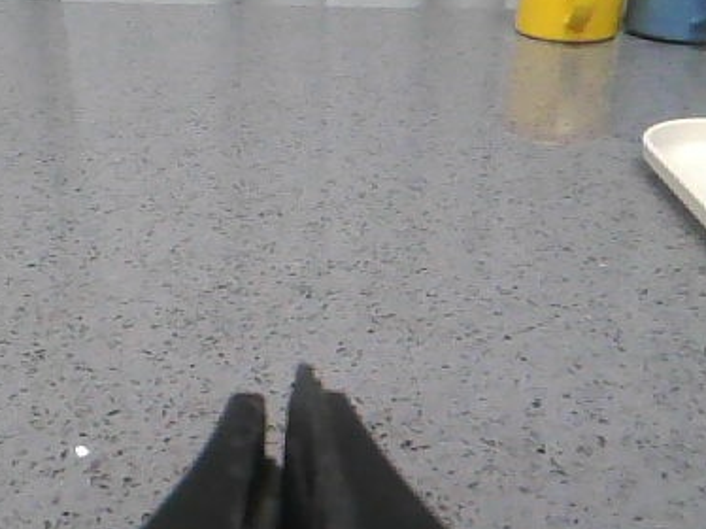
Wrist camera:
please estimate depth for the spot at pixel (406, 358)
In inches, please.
It's about 10.7 in away.

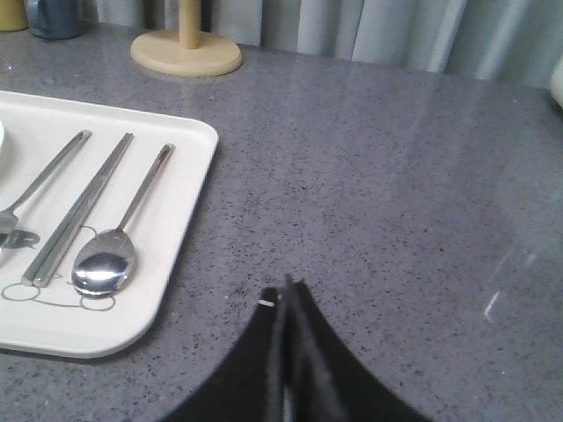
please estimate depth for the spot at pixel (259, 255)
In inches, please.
It's about 12.5 in away.

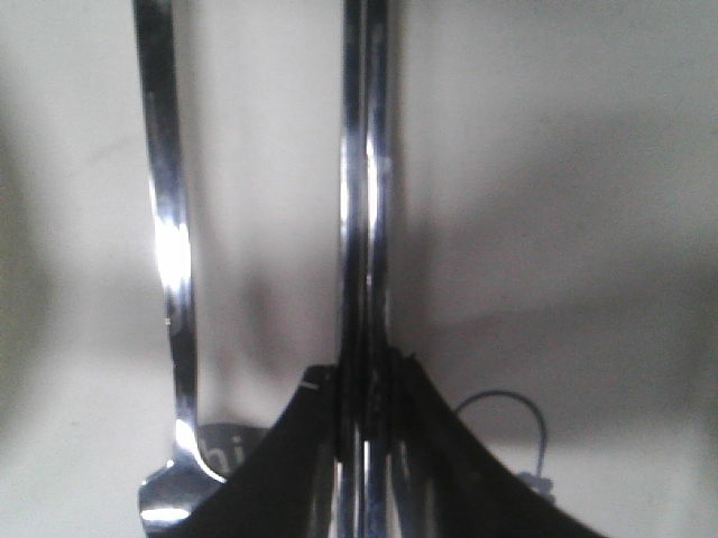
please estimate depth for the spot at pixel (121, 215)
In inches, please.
It's about 4.7 in away.

